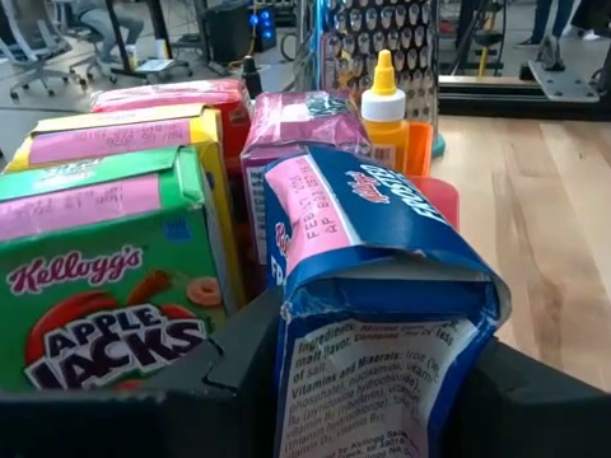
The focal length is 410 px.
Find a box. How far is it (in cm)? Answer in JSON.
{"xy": [396, 305], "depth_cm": 6.6}
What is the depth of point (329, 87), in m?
0.362
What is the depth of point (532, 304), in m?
0.236
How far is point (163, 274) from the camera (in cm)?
11.2
